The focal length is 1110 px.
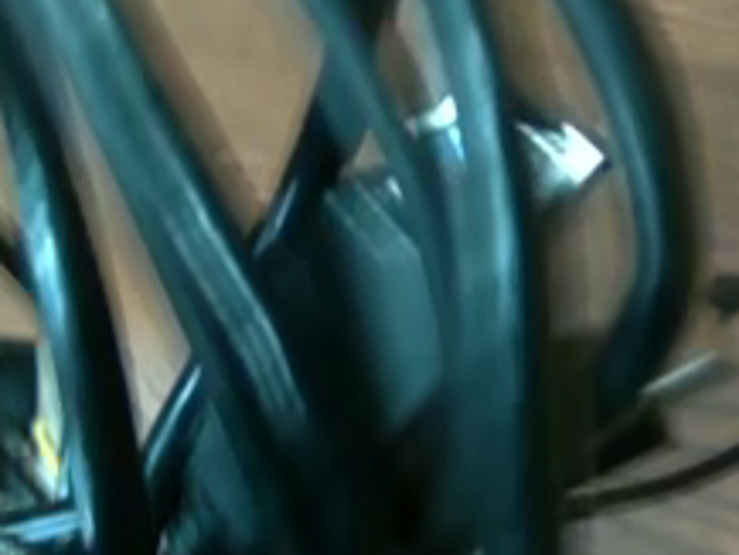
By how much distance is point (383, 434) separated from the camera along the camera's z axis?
0.101m

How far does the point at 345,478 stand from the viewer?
9.9 centimetres

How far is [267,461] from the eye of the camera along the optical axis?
9.7 centimetres

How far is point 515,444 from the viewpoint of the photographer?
0.287ft

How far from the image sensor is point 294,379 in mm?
96

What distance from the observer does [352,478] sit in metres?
0.099

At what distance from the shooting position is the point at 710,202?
0.378m

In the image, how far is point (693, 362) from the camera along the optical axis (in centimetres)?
37.9

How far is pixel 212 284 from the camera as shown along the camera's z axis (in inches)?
3.70
